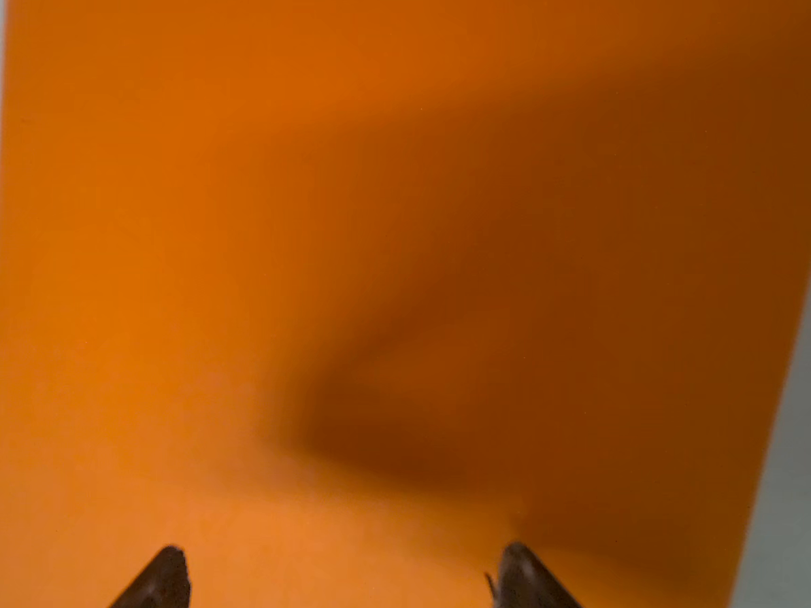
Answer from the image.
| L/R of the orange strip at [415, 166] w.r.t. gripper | Right. |
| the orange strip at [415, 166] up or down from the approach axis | Up. |
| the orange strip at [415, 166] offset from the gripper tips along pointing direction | 4.8 centimetres. |
